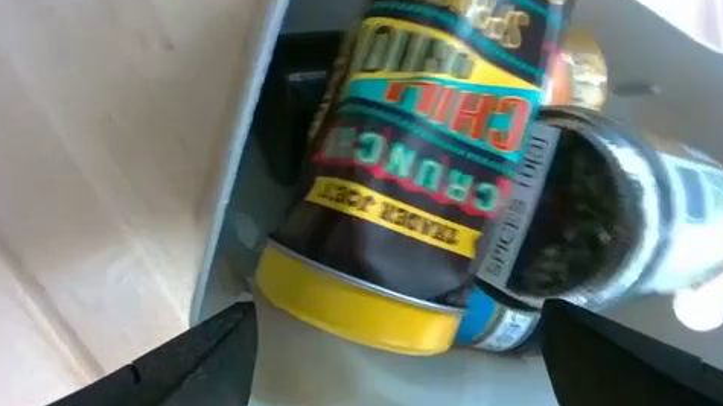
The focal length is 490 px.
Question: Tell me the distance from the viewpoint to the chili jar at (434, 137). (in cm) Just the number.
Answer: 10.7

Question: Please tell me the depth of the spot at pixel (480, 122) as seen from the camera. (in cm) Just the number.
Answer: 11.0

Question: Which is the more distant of the spot at pixel (429, 260) and the spot at pixel (151, 241)?
Answer: spot at pixel (151, 241)

